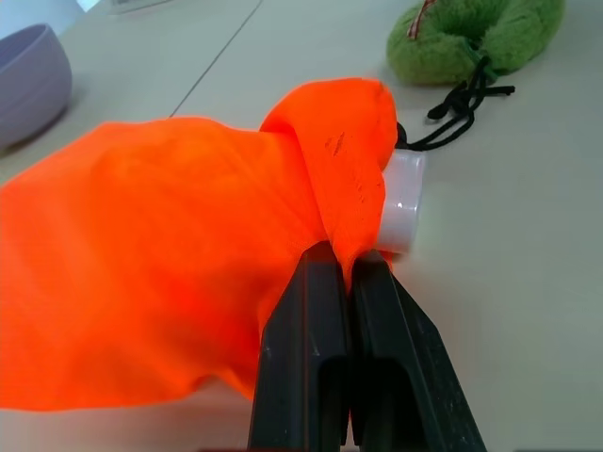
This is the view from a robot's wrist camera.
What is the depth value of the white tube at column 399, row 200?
Roughly 10.9 cm.
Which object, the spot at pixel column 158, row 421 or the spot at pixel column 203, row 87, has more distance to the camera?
The spot at pixel column 203, row 87.
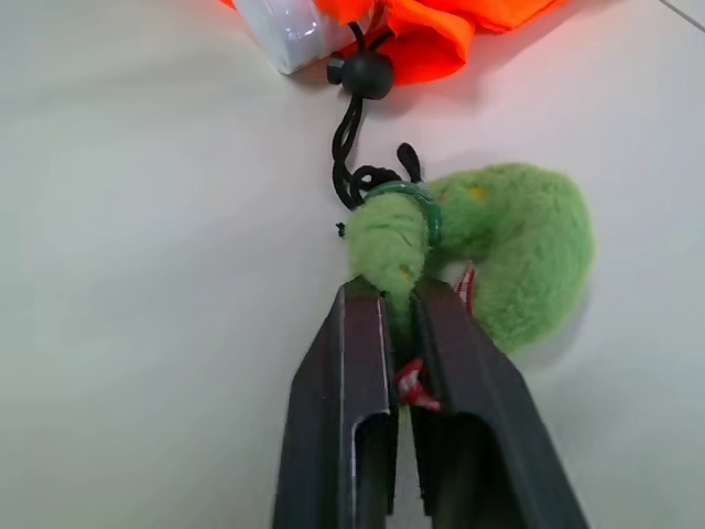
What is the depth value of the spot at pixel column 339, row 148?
Roughly 13.1 cm.
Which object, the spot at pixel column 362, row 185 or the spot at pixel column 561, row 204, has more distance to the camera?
The spot at pixel column 362, row 185.
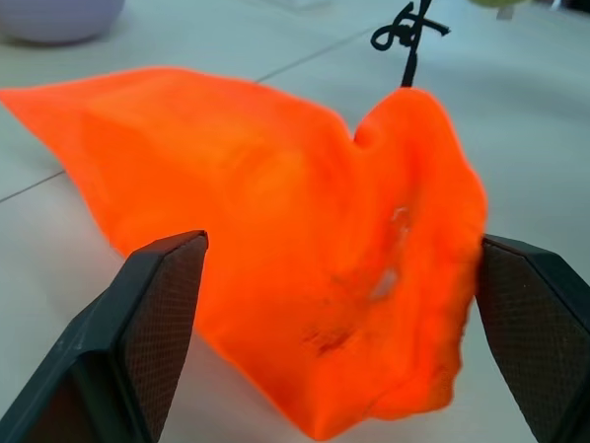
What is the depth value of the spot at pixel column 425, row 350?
Roughly 8.7 cm.
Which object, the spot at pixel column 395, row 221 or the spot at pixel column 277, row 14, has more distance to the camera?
The spot at pixel column 277, row 14.
